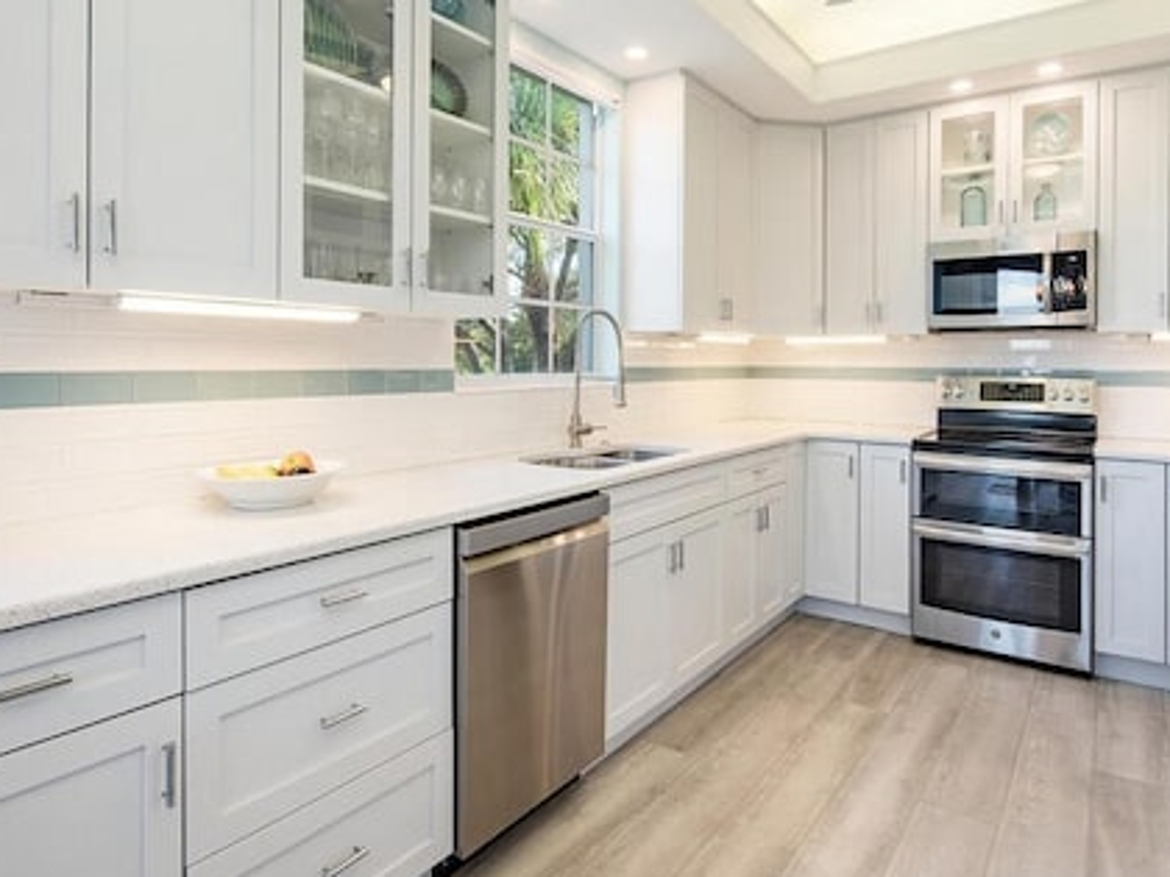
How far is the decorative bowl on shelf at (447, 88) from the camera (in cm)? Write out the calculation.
Edges: (433, 60), (465, 115)
True span ≈ 19.1 cm
Span in pixels = √((465 - 433)² + (115 - 60)²) = 64 px
Focal length ≈ 760 px
Distance from the camera = focal length · true span / span in pixels = 760 · 19.1 / 64 = 226.8 cm
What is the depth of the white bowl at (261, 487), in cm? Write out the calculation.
Edges: (200, 479), (334, 479)
True span ≈ 30.7 cm
Span in pixels = 334 - 200 = 134 px
Distance from the camera = focal length · true span / span in pixels = 760 · 30.7 / 134 = 174.1 cm
